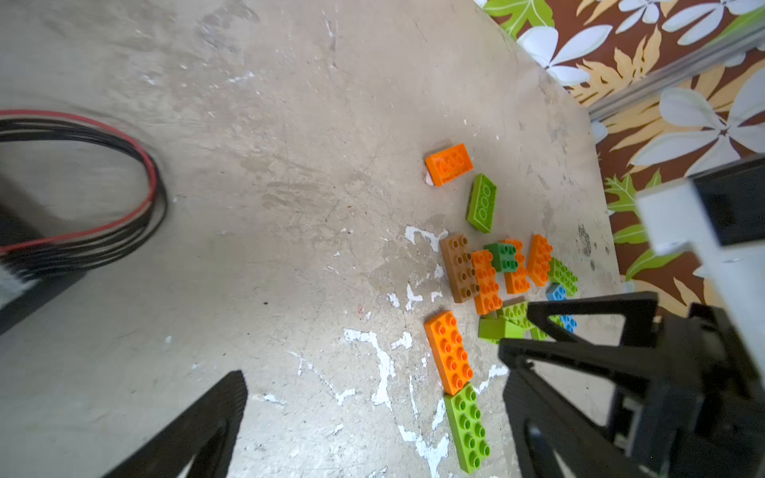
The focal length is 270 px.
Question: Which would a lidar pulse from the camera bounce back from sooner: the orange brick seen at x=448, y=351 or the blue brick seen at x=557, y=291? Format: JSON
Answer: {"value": "the orange brick"}

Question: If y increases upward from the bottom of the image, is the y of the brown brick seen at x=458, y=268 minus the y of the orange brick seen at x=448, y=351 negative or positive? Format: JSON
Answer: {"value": "positive"}

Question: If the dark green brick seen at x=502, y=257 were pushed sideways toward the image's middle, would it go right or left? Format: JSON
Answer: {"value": "left"}

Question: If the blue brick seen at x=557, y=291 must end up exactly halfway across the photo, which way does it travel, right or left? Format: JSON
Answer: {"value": "left"}

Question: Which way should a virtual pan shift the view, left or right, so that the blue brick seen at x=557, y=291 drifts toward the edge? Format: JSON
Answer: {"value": "left"}

